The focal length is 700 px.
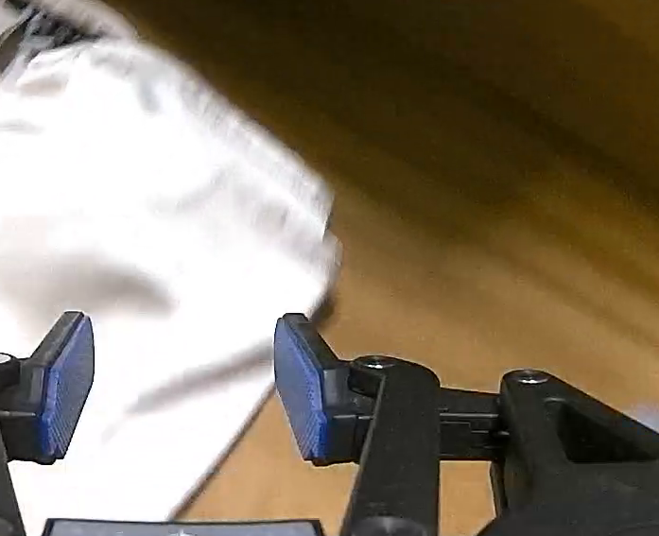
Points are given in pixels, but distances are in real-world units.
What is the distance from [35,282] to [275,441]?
94mm

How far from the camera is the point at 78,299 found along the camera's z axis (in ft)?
0.723

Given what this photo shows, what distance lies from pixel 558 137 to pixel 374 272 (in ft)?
0.426

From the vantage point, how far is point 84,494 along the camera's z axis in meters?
0.197

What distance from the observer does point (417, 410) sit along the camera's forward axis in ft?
0.278

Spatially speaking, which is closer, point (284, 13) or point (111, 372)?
point (111, 372)

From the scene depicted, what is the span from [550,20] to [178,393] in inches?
8.72

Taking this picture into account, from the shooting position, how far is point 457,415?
0.089m

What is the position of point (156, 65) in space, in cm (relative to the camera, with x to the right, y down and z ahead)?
(-6.7, -7.9, 26.2)

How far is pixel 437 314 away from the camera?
267mm

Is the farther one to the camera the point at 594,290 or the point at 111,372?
the point at 594,290

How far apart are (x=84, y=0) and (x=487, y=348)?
0.216 m

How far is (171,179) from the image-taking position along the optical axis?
25.0 centimetres

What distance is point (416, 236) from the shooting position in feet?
0.916

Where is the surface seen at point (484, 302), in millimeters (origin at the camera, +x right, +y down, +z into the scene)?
(62, 14, 276)

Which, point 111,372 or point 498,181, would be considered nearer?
point 111,372

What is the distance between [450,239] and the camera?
283mm

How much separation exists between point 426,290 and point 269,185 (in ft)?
0.236

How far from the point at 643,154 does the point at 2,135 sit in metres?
0.293

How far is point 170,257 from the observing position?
23.8 cm

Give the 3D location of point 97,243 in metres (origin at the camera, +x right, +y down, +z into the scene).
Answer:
(-0.078, -0.007, 0.230)
